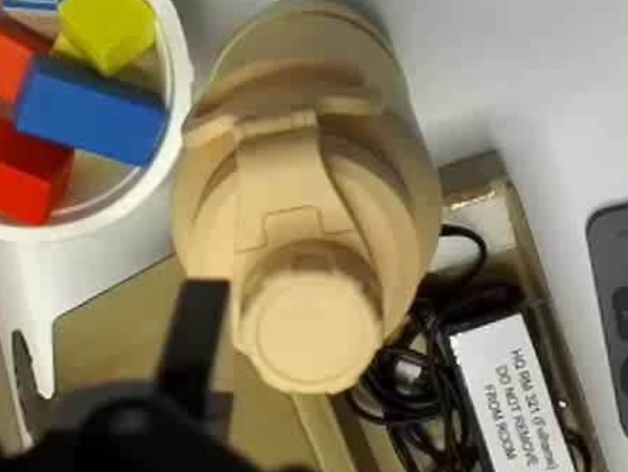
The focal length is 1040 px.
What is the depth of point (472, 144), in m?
0.54
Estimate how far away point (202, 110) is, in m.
0.33
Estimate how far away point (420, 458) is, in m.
0.58
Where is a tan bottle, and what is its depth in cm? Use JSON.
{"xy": [305, 204], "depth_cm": 28.8}
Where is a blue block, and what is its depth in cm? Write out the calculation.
Location: (83, 111)
Endpoints: (20, 88), (162, 133)
Span in pixels = √((162 − 20)² + (133 − 88)²) = 149 px
Actual span ≈ 6.4 cm
Distance from the camera = focal length × actual span / span in pixels = 1040 × 6.4 / 149 = 44.7 cm
